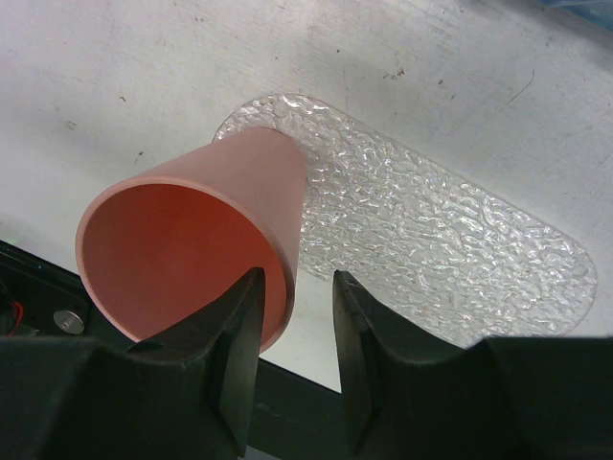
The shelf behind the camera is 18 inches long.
How far is the orange cup located at <192, 240> displaced sideways from the gripper fingers? Answer: left by 56 mm
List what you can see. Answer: Cup, clear textured mat, white surface, gripper fingers, blue item at the edge
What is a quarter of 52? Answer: A quarter of 52 is 13.
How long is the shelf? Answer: The shelf is 18 inches long.
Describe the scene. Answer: A pinkish-orange cup sits at one end of a clear, bumpy mat with rounded ends, on a scuffed white surface. Two dark gripper fingers reach in from the bottom, one of them in front of the cup's opening. A bit of something blue shows at the top right, and the area past the surface's edge is dark.
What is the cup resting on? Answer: A clear, textured mat
